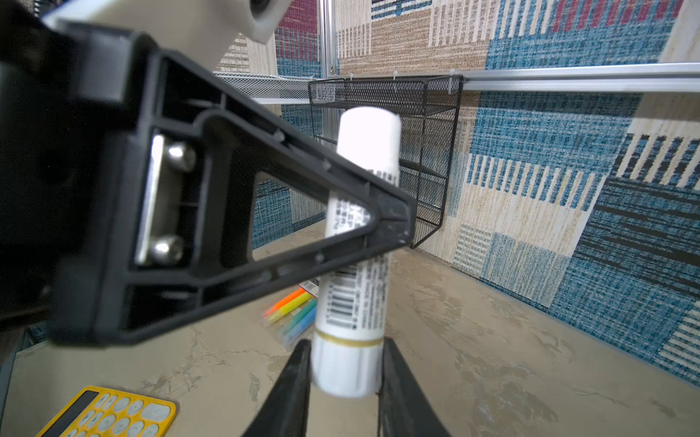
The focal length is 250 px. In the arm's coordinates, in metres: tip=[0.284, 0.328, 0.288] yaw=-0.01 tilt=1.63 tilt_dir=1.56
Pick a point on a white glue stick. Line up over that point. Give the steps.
White glue stick: at (351, 313)
Where the gripper would land: (343, 356)
Gap right in the image ≈ 0.002 m
Gap up in the image ≈ -0.006 m, ignoring height (the point only appears above the landing spot because of the viewpoint)
Image right, in the arm's axes = (cos(yaw), sin(yaw)) = (cos(-0.01), sin(-0.01)) = (1.000, -0.010)
Image up, in the arm's axes = (-sin(yaw), cos(yaw)) = (0.010, 1.000)
Move = gap right × image right + gap up × image up = 0.002 × (1.000, -0.010) + (-0.006) × (0.010, 1.000) = (0.002, -0.006) m
Goal = tip + move = (0.284, 0.328) + (0.002, -0.006) = (0.286, 0.322) m
Length of the move = √(0.002² + (-0.006)²) = 0.006 m
Lined up already (within 0.02 m)? 0.006 < 0.02, so yes
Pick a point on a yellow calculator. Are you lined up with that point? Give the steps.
Yellow calculator: at (103, 413)
Where the gripper would land: (343, 356)
Gap right in the image ≈ -0.302 m
Gap up in the image ≈ 0.130 m, ignoring height (the point only appears below the landing spot because of the viewpoint)
Image right, in the arm's axes = (cos(yaw), sin(yaw)) = (cos(-0.01), sin(-0.01)) = (1.000, -0.010)
Image up, in the arm's axes = (-sin(yaw), cos(yaw)) = (0.010, 1.000)
Move = gap right × image right + gap up × image up = -0.302 × (1.000, -0.010) + 0.130 × (0.010, 1.000) = (-0.301, 0.133) m
Goal = tip + move = (0.284, 0.328) + (-0.301, 0.133) = (-0.017, 0.461) m
Length of the move = √((-0.301)² + 0.133²) = 0.329 m
Lined up (within 0.02 m)? 0.329 ≥ 0.02, so no
